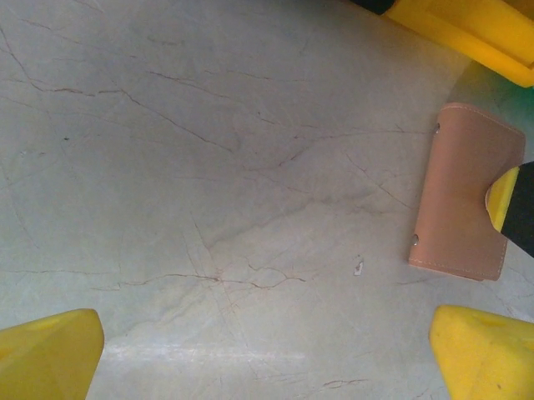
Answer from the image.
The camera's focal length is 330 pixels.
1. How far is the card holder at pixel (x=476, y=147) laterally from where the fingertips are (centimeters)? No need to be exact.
right: 13
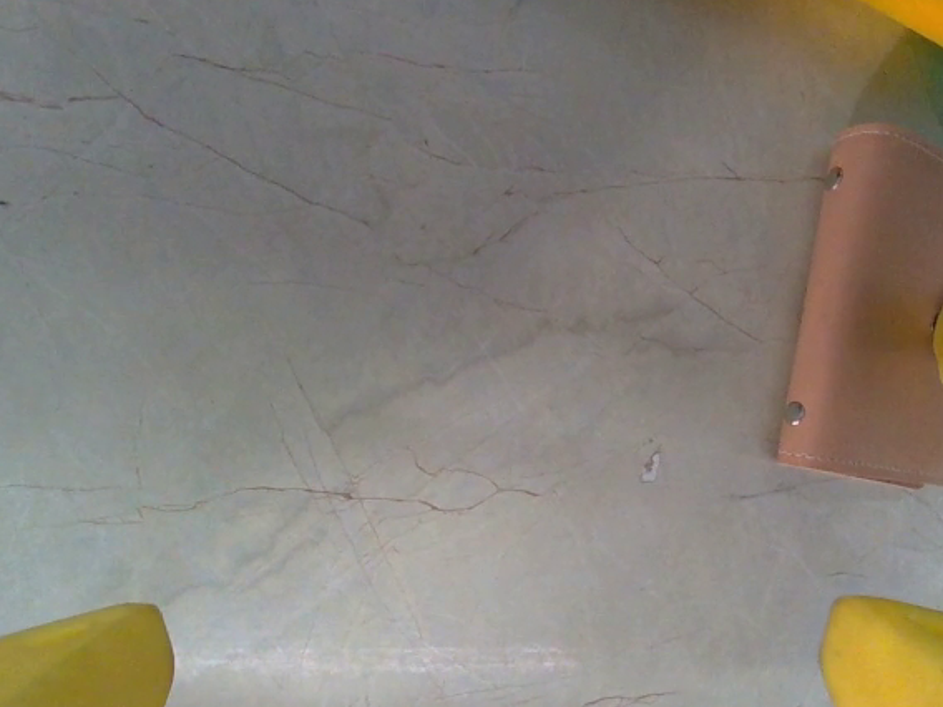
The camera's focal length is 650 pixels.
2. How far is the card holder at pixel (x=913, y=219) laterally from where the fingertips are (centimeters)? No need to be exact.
right: 13
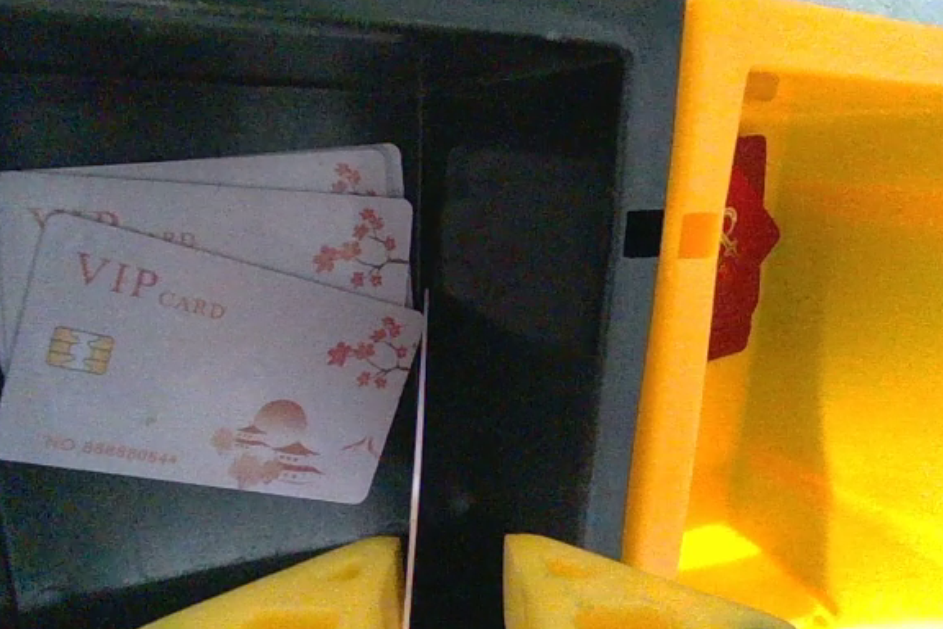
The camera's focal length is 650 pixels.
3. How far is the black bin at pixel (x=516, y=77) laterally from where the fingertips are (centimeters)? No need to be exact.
right: 1
